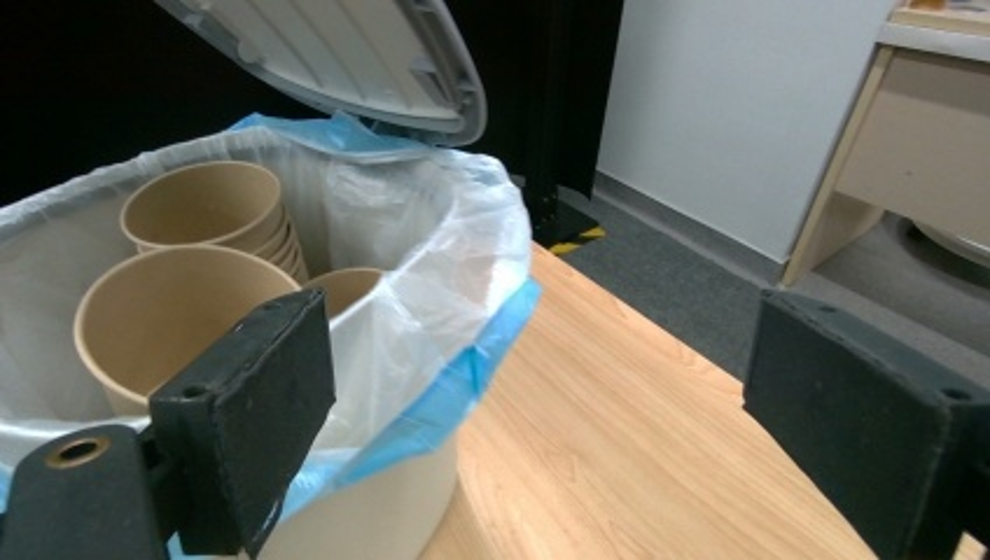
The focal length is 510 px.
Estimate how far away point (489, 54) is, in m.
1.55
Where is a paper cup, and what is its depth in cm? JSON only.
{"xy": [211, 204], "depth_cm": 28.1}
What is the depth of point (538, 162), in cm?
164.4
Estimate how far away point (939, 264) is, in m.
1.56
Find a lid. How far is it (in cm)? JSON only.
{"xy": [365, 57], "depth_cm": 22.4}
